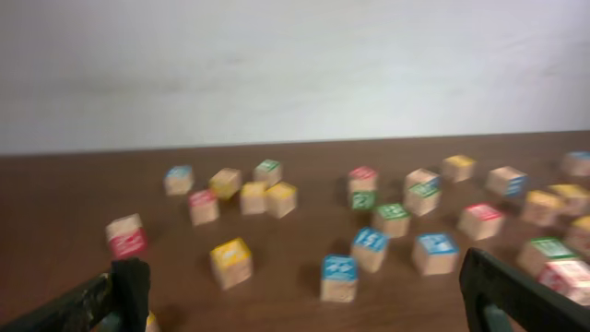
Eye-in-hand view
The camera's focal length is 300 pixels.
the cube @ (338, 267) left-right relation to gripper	right
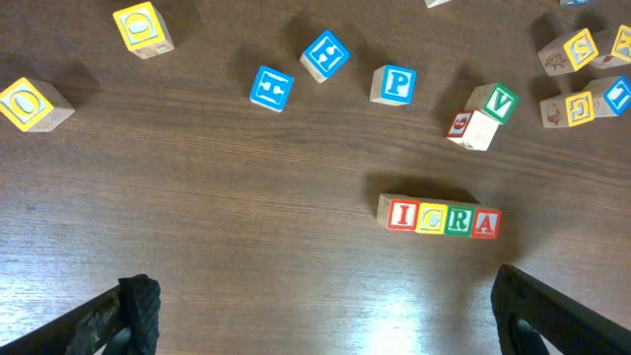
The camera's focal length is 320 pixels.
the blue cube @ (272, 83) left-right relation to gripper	left
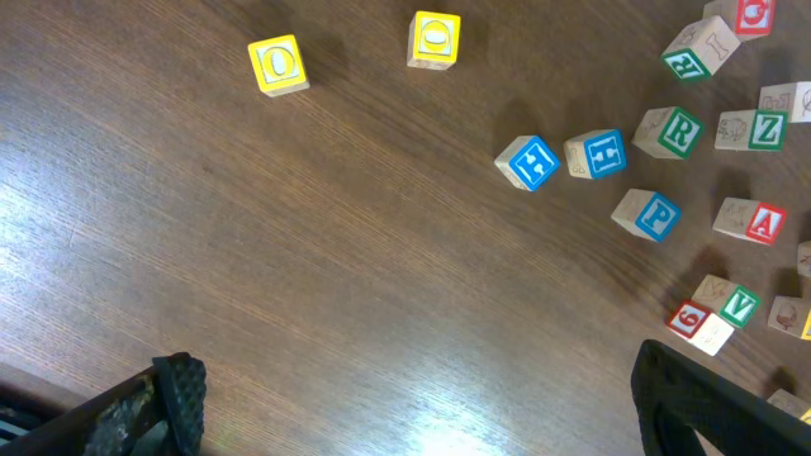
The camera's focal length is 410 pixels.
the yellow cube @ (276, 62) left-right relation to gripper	left
